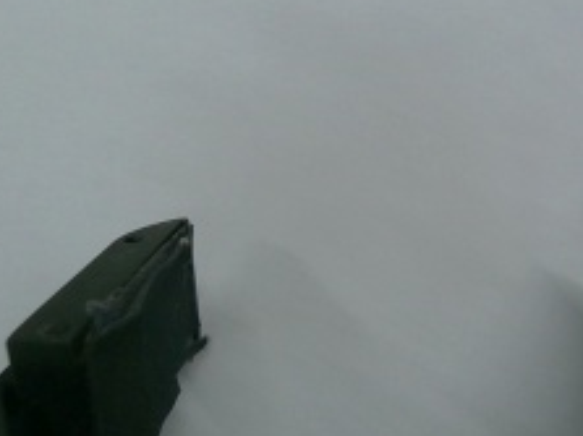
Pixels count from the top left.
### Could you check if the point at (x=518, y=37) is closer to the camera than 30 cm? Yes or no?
Yes.

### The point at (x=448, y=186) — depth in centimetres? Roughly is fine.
13 cm.

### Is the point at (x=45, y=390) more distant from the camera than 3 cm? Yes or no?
Yes.

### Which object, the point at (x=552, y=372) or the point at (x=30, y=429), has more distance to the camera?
The point at (x=552, y=372).

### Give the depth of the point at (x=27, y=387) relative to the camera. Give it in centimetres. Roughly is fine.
7 cm.

